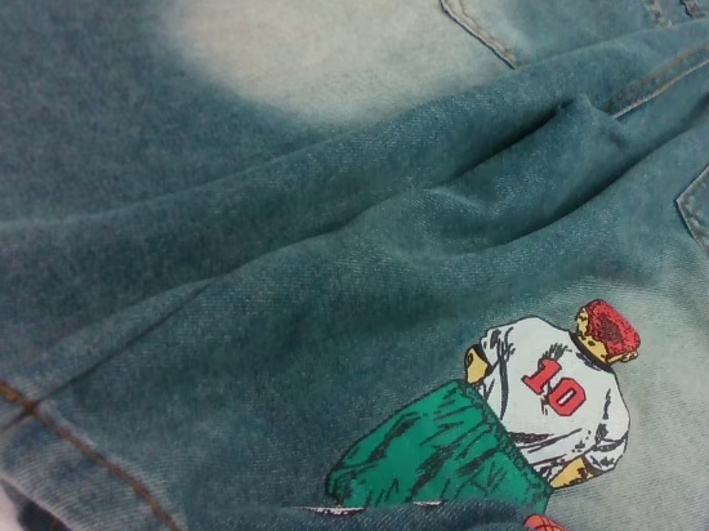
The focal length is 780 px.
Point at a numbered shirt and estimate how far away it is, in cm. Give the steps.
Position in the image: (557, 402)
Endpoints: (509, 325), (604, 470)
Span in the image = √((604 - 509)² + (470 - 325)²) = 173 px
Real span ≈ 5.6 cm
Distance from the camera = focal length × real span / span in the image = 780 × 5.6 / 173 = 25.2 cm
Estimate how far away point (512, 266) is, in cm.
25.9
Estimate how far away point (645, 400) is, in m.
0.275
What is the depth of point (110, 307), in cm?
21.0
